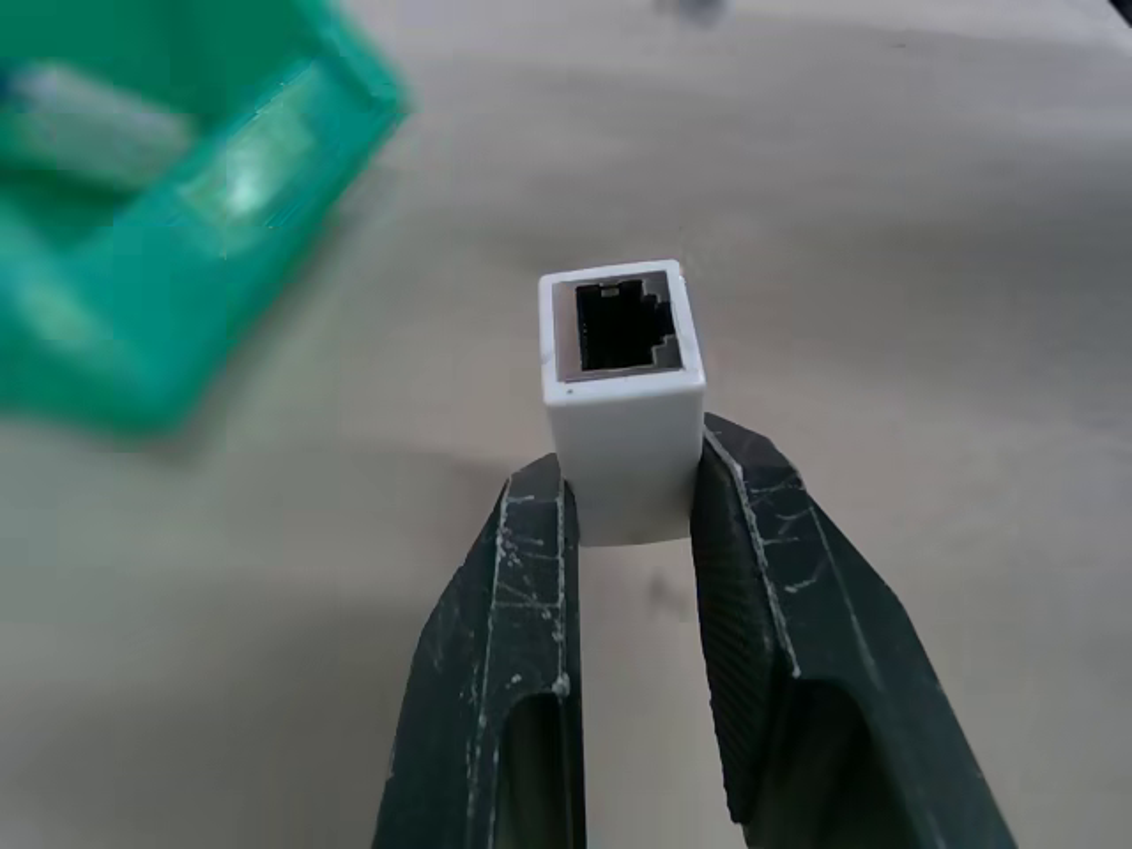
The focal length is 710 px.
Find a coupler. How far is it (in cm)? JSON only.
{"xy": [618, 393], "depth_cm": 7.8}
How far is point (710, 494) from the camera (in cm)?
8.3
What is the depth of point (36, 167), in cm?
19.3
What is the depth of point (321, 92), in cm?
17.0
